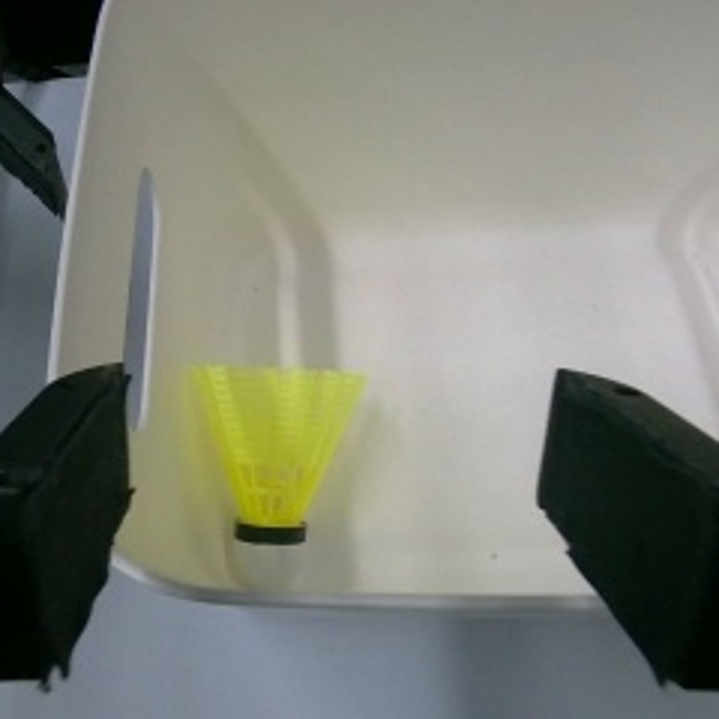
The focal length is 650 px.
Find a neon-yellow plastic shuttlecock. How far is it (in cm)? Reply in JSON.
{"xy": [280, 408], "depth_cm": 21.9}
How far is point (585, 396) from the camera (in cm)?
9.1
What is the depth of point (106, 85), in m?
0.166
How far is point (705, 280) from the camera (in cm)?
27.9
